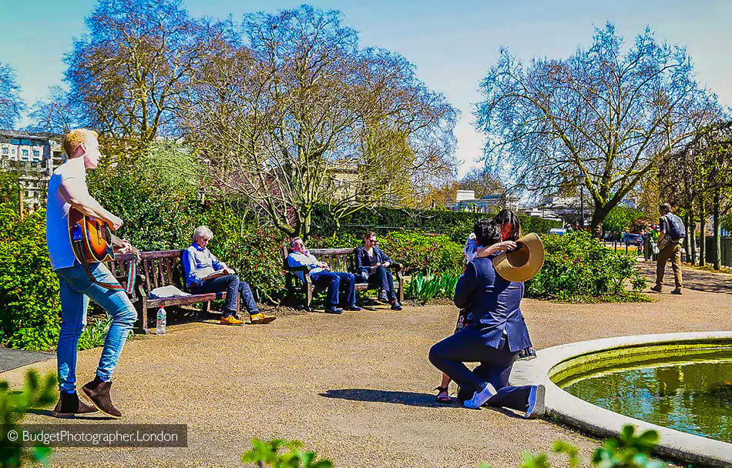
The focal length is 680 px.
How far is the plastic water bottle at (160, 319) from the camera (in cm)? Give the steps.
Edge pixels: (162, 306), (160, 335)
Physical size ≈ 31.3 cm
Size in the image = √((162 − 160)² + (335 − 306)²) = 29 px
Distance from the camera = focal length × physical size / size in the image = 680 × 31.3 / 29 = 733.9 cm
